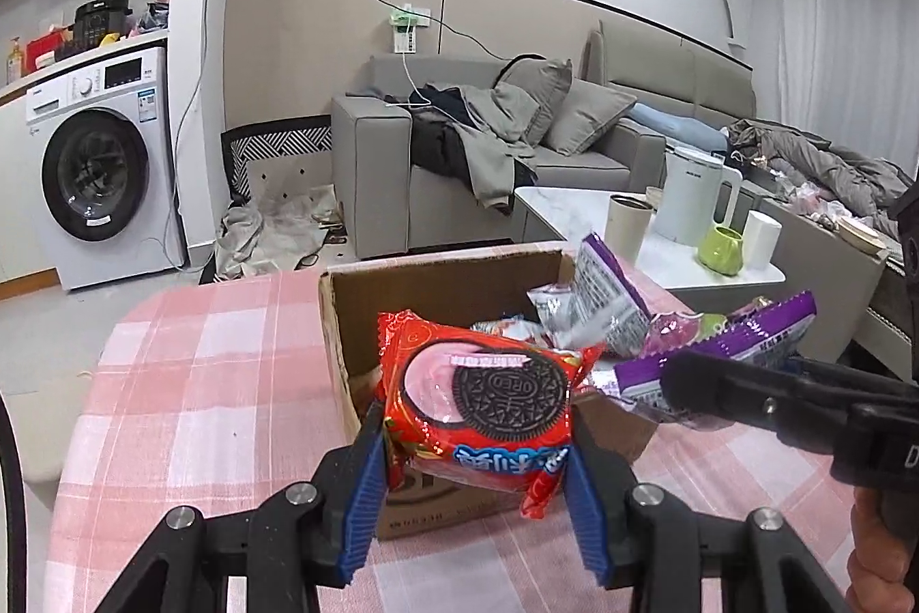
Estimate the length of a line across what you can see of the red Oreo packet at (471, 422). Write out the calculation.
Physical size ≈ 4.6 cm
Endpoints: (460, 482), (489, 334)
Apparent size = √((489 − 460)² + (482 − 334)²) = 151 px
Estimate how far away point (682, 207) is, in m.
1.172
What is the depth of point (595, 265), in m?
0.348
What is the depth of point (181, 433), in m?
0.324
